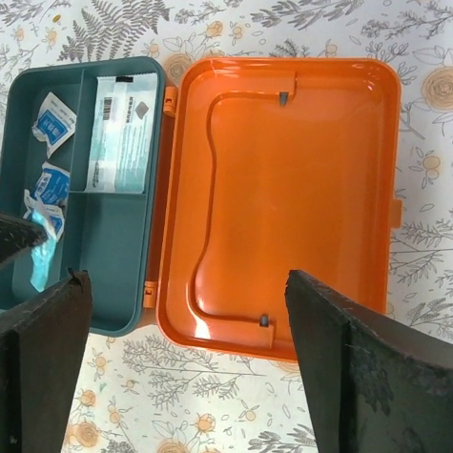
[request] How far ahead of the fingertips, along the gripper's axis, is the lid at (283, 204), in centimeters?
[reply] 13.5 cm forward.
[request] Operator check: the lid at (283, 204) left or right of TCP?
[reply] Right, as far as I can tell.
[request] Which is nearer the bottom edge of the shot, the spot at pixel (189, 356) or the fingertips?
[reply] The spot at pixel (189, 356) is nearer the bottom of the shot than the fingertips.
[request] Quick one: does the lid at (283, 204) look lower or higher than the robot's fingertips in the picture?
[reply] The lid at (283, 204) is higher in the picture.
